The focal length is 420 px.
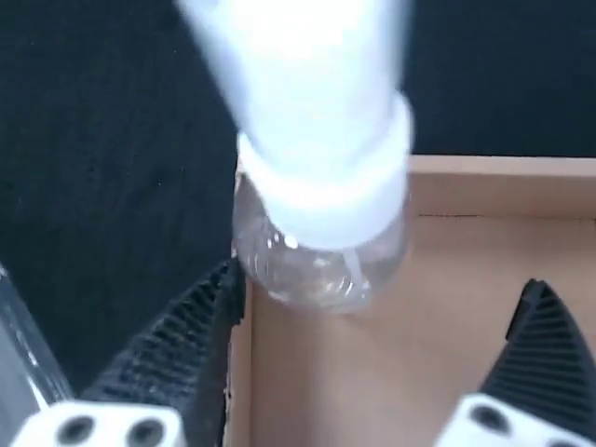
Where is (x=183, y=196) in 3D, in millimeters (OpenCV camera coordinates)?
(-46, -10, 180)

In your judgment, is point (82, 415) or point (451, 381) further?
point (451, 381)

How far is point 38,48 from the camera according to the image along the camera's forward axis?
19.3 centimetres

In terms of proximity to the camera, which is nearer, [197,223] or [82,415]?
[82,415]

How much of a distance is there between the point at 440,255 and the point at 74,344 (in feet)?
0.504

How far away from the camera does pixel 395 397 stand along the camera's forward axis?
0.168 metres

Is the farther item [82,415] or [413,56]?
[413,56]

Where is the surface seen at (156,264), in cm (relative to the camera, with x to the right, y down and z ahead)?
(-5.6, 1.9, 17.5)

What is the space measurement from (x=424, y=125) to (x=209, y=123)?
9.8 cm

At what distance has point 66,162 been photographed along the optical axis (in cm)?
18.3

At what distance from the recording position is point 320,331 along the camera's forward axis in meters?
0.174

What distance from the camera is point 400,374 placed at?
0.170 meters

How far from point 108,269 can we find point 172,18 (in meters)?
0.117

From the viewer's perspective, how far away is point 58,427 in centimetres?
7.4

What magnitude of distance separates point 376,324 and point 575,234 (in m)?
0.094

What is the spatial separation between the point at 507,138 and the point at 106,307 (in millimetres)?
190

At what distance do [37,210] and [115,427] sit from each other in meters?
0.136

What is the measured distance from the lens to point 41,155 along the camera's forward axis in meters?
0.184

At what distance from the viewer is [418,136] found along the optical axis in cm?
19.5

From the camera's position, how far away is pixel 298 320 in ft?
0.574

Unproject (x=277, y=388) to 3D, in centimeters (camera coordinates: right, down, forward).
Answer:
(-0.6, 6.8, 17.0)
